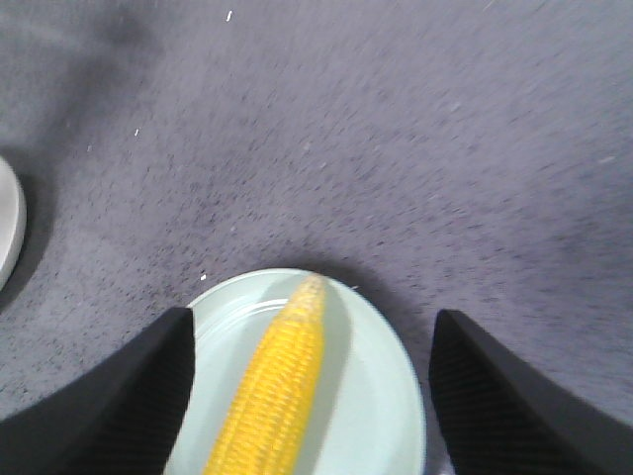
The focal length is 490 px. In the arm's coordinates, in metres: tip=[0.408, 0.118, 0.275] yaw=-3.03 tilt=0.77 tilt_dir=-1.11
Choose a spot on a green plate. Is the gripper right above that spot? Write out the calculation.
Green plate: pixel (366, 429)
Going straight down, the gripper lands at: (409, 375)
Offset right in the image ≈ -0.030 m
Offset up in the image ≈ -0.032 m
Image right, in the arm's axes = (cos(yaw), sin(yaw)) = (cos(-3.03), sin(-3.03)) = (-0.994, -0.111)
Image up, in the arm's axes = (-sin(yaw), cos(yaw)) = (0.111, -0.994)
Move = offset right × image right + offset up × image up = -0.030 × (-0.994, -0.111) + (-0.032) × (0.111, -0.994) = (0.026, 0.035) m
New position = tip + move = (0.408, 0.118) + (0.026, 0.035) = (0.434, 0.153) m
Length of the move = √(0.026² + 0.035²) = 0.044 m
Lined up (within 0.02 m)? 0.044 ≥ 0.02, so no
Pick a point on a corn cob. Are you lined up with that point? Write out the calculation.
Corn cob: pixel (258, 442)
Going straight down, the gripper lands at: (409, 375)
Offset right in the image ≈ -0.082 m
Offset up in the image ≈ -0.038 m
Image right, in the arm's axes = (cos(yaw), sin(yaw)) = (cos(-3.03), sin(-3.03)) = (-0.994, -0.111)
Image up, in the arm's axes = (-sin(yaw), cos(yaw)) = (0.111, -0.994)
Move = offset right × image right + offset up × image up = -0.082 × (-0.994, -0.111) + (-0.038) × (0.111, -0.994) = (0.077, 0.047) m
New position = tip + move = (0.408, 0.118) + (0.077, 0.047) = (0.485, 0.165) m
Length of the move = √(0.077² + 0.047²) = 0.090 m
Lined up (within 0.02 m)? 0.090 ≥ 0.02, so no
